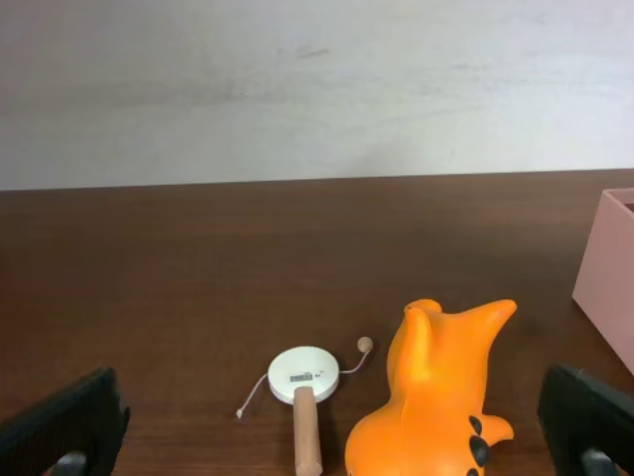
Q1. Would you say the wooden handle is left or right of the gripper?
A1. left

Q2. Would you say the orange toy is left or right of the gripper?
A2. right

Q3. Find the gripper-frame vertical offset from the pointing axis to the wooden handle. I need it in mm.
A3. down 148

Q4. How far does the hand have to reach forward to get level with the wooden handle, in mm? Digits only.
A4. 107

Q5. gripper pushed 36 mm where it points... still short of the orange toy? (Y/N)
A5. Y

